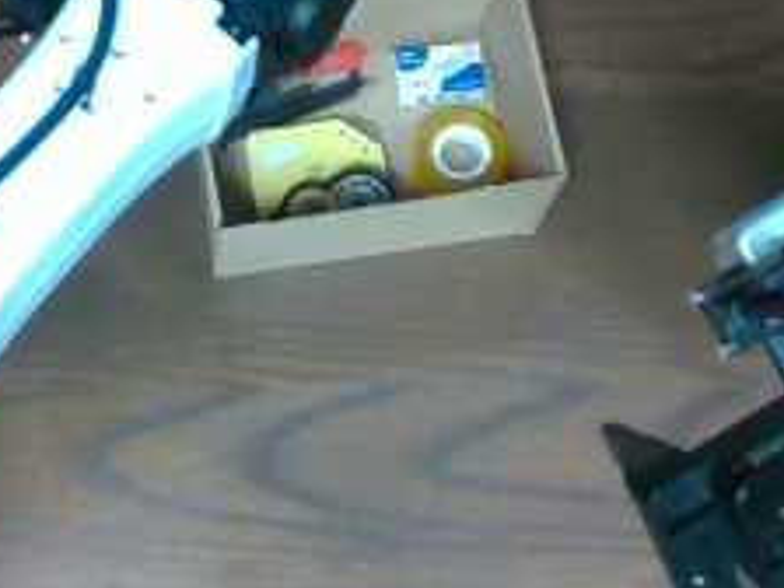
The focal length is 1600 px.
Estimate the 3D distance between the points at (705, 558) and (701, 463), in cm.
3.4
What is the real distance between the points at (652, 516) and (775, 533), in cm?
3.7
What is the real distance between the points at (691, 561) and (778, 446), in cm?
5.0
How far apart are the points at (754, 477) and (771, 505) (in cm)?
1.1
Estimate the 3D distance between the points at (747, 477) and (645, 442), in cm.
5.4
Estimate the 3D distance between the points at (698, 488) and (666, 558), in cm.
2.7
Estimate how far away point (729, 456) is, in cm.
49.8
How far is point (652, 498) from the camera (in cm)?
50.2
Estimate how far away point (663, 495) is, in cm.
50.2
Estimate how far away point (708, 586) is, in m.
0.518
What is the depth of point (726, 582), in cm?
52.8
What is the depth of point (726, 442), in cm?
50.5
